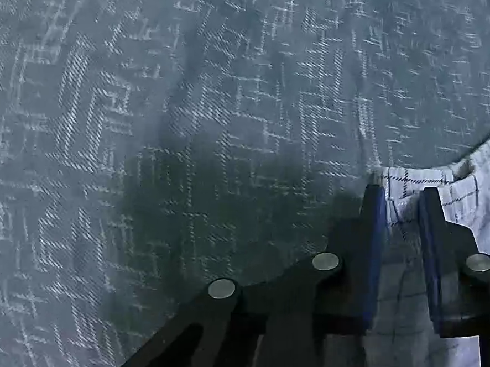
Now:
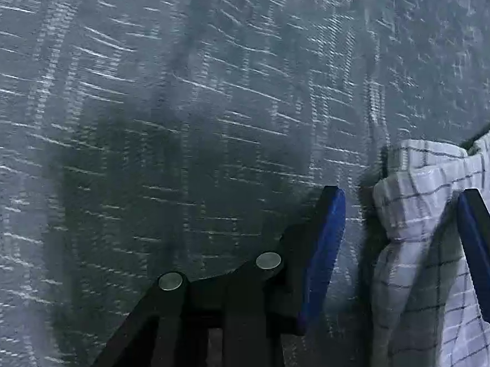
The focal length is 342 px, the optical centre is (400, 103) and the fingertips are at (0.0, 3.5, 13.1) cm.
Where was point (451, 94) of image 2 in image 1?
[447, 103]
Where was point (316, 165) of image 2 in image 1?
[308, 178]
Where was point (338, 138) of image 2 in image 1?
[328, 152]
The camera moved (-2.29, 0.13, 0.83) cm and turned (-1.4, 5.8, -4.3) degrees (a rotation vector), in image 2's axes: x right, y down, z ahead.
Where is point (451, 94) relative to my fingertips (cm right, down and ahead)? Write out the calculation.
Match in image 1: (447, 103)
Lens distortion: small
Without the rotation = (447, 103) rotated by (1.4, -5.8, 4.3) degrees = (412, 97)
Disparity in x = 412 − 451 = -39 px
Pixels from centre = 412 − 400 = 12 px
Depth = (focal length × move right − pixels from centre × move ahead) / disparity = (342 × (-2.29) − 12 × 0.83) / (-39) = (-783.18 − 9.96) / (-39) = -793.14 / (-39) = 20.3 cm
Right of the camera = (x − centre x) × depth / focal length = (451 − 400) × 20.3 / 342 = 3.0 cm
Down from the camera = (y − centre y) × depth / focal length = (94 − 103) × 20.3 / 342 = -0.5 cm
From the fingertips = (right, down, depth) − fingertips = (3.0, -0.5, 20.3) − (0.0, 3.5, 13.1) = (3.0, -4.0, 7.2) cm
If I closed now, would that point be between the fingertips? no
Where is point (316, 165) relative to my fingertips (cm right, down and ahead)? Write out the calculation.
Match in image 1: (308, 178)
Lens distortion: small
Without the rotation = (308, 178) rotated by (1.4, -5.8, 4.3) degrees = (265, 163)
Disparity in x = 265 − 316 = -51 px
Pixels from centre = 265 − 400 = -135 px
Depth = (focal length × move right − pixels from centre × move ahead) / disparity = (342 × (-2.29) − (-135) × 0.83) / (-51) = (-783.18 − (-112.05)) / (-51) = -671.13 / (-51) = 13.2 cm
Right of the camera = (x − centre x) × depth / focal length = (316 − 400) × 13.2 / 342 = -3.2 cm
Down from the camera = (y − centre y) × depth / focal length = (165 − 103) × 13.2 / 342 = 2.4 cm
From the fingertips = (right, down, depth) − fingertips = (-3.2, 2.4, 13.2) − (0.0, 3.5, 13.1) = (-3.2, -1.1, 0.1) cm
If I closed now, would that point be between the fingertips? maybe
